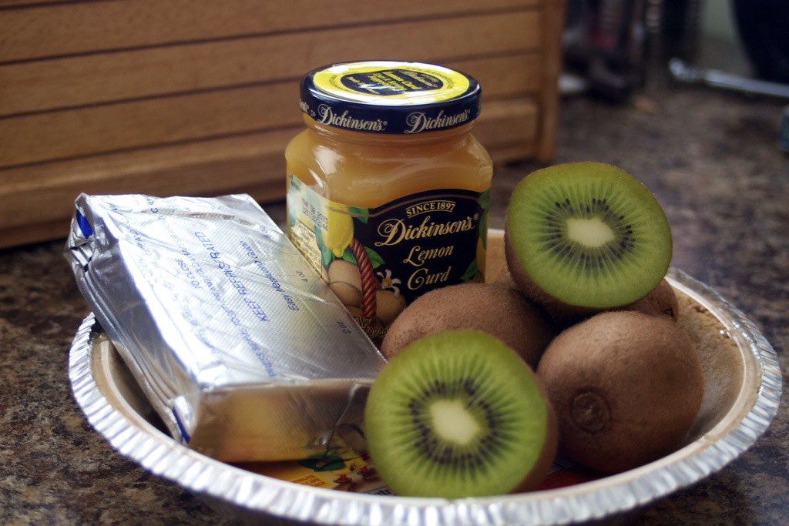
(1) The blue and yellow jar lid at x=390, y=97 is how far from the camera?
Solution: Around 447mm.
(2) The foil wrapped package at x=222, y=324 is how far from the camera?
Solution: Around 423mm.
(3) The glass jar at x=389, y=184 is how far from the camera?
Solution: Around 448mm.
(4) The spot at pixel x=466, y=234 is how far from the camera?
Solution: Around 470mm.
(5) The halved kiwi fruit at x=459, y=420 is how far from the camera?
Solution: Around 388mm.
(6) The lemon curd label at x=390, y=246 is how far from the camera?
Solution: Around 455mm.
